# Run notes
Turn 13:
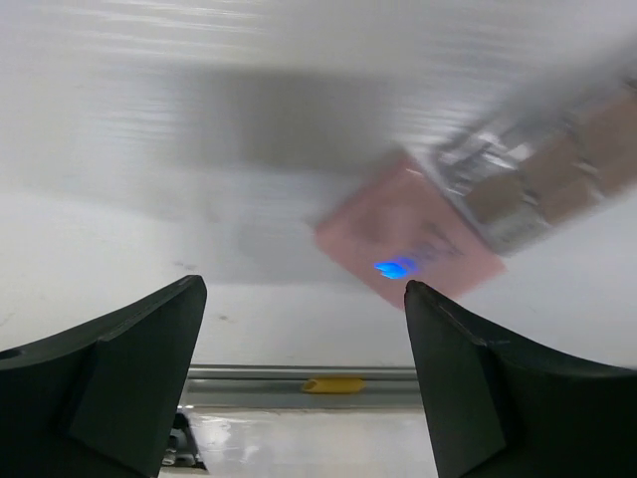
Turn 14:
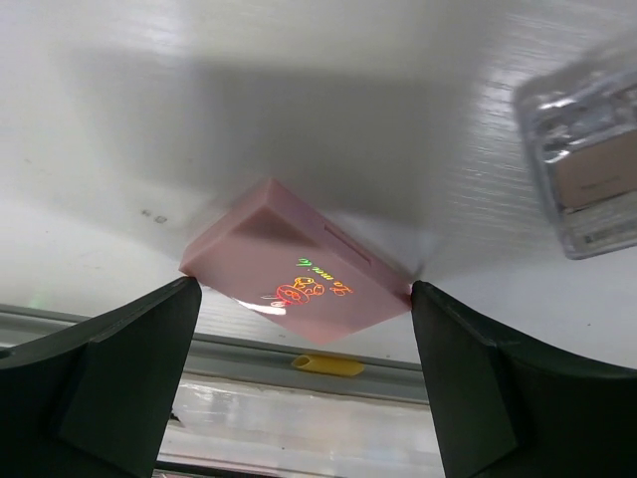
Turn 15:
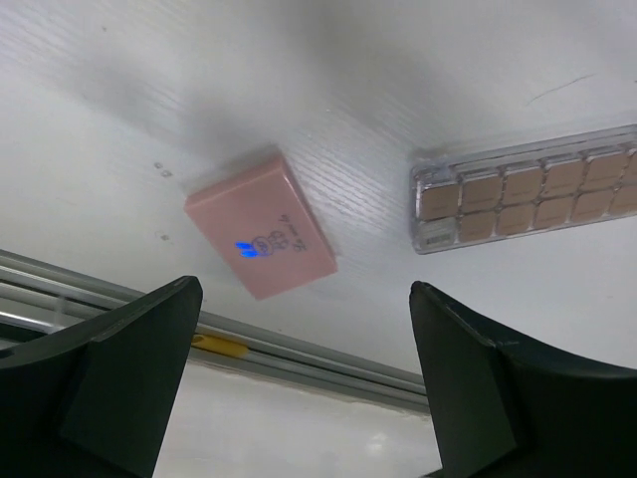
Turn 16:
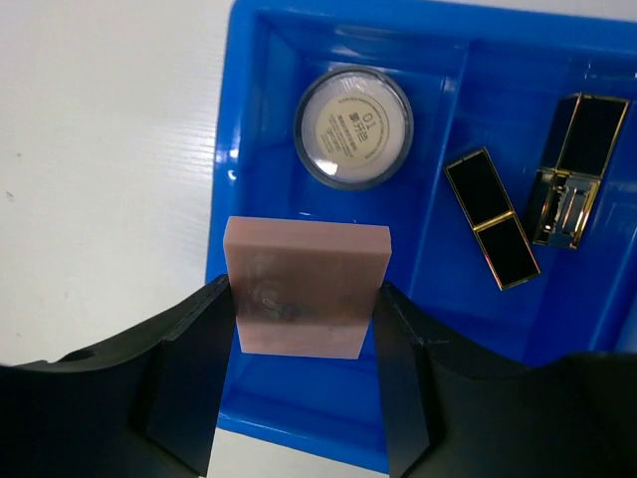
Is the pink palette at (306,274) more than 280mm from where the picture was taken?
Nope.
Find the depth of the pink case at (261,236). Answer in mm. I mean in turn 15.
198mm.
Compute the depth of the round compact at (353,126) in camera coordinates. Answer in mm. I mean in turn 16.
195mm.
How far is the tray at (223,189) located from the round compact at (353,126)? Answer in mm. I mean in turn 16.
74mm.
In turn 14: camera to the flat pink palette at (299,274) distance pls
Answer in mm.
137mm.
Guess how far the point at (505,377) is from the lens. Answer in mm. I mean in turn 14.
75mm.
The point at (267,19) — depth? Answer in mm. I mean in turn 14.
86mm.
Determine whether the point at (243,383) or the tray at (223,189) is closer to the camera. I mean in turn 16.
The tray at (223,189).
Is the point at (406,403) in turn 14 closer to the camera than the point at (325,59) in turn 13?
Nope.
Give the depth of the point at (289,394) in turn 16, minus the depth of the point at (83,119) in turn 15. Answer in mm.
41mm.
